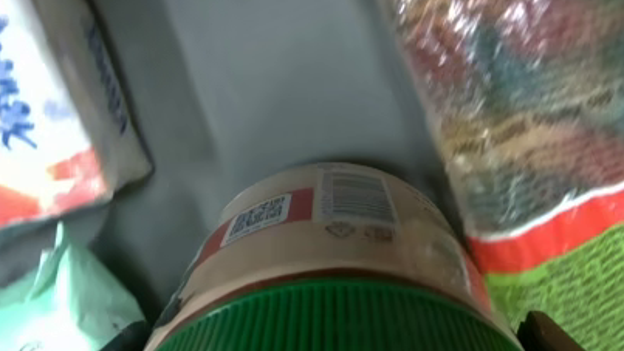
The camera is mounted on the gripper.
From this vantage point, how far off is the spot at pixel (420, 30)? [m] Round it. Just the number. 0.09
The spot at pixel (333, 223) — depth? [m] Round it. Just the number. 0.09
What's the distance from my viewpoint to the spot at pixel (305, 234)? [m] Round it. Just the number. 0.08
